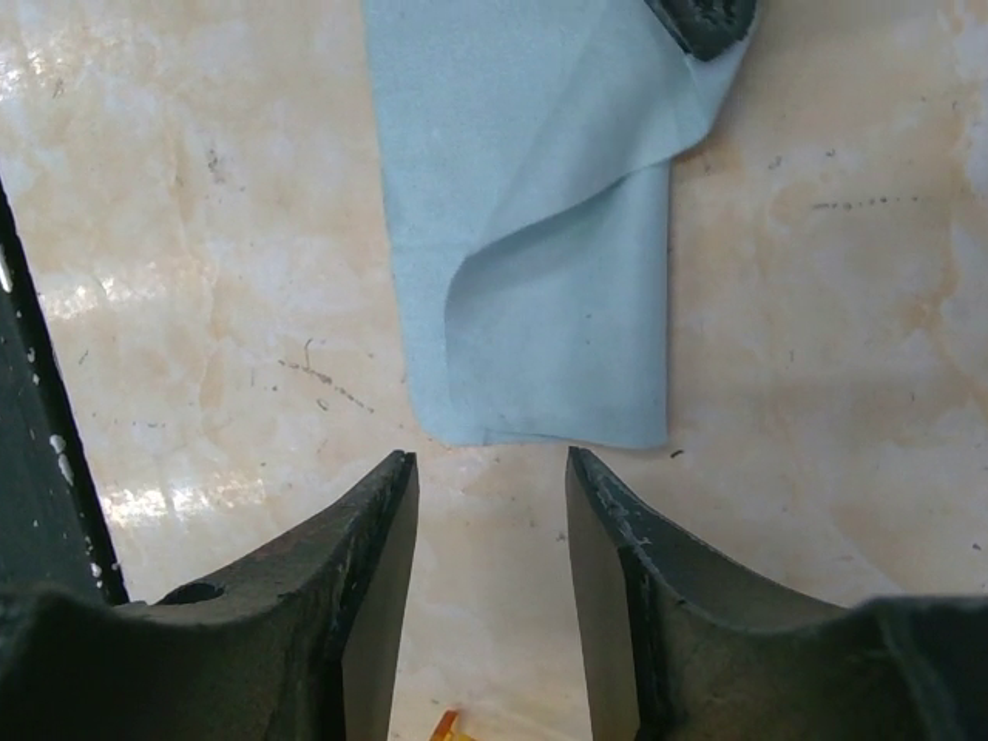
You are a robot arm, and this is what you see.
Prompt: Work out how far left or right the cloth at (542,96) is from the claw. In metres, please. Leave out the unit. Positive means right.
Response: 0.012

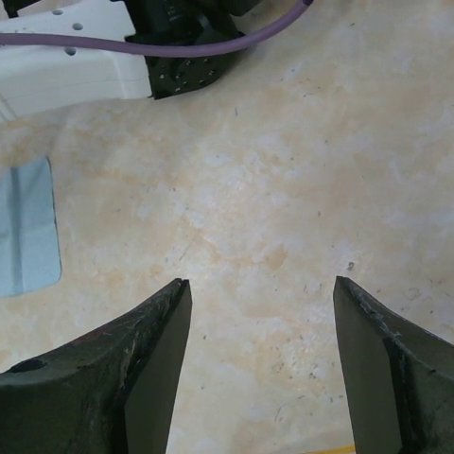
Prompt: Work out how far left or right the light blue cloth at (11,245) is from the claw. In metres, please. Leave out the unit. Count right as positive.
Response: -0.270

